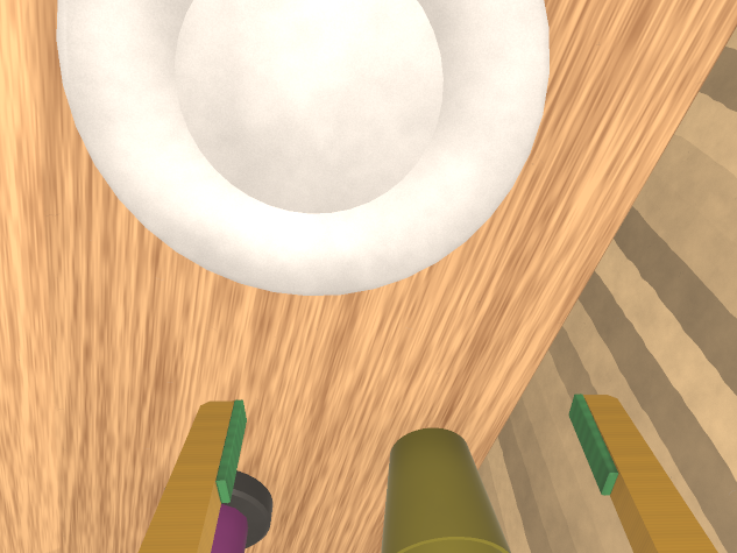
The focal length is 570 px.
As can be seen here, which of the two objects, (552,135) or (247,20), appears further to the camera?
(552,135)

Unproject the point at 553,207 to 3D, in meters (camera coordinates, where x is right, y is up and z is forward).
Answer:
(0.107, 0.039, 0.328)

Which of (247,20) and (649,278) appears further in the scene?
(649,278)

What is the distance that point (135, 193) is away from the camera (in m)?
0.300

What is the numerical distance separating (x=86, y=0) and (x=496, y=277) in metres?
0.258

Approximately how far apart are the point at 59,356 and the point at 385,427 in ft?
0.761

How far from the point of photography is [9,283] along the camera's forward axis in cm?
34.4

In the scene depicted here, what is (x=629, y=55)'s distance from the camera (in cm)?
28.3

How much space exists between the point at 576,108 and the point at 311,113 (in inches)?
5.43

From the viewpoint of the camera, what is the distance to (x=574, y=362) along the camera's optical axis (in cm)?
92.6

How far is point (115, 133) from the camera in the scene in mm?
284

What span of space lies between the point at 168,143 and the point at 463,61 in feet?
0.504

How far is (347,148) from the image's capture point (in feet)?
0.986

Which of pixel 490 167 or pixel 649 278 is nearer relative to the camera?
pixel 490 167

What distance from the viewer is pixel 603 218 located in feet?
1.091

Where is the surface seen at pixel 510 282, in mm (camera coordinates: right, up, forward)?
(89, -4, 355)

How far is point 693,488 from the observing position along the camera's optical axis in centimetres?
63.5
